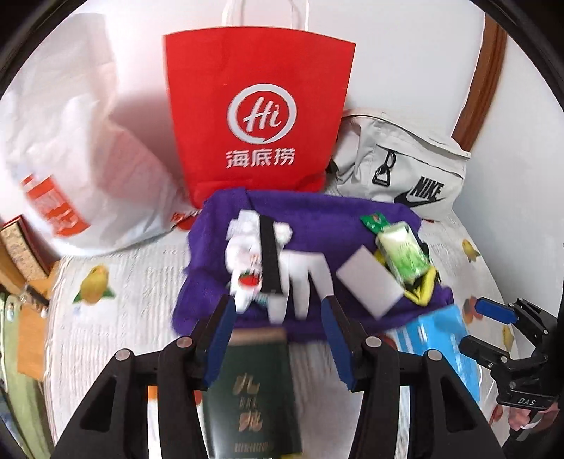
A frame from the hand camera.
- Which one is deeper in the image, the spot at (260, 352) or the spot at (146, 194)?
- The spot at (146, 194)
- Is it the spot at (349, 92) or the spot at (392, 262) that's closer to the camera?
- The spot at (392, 262)
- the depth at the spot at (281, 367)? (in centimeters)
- 16.0 cm
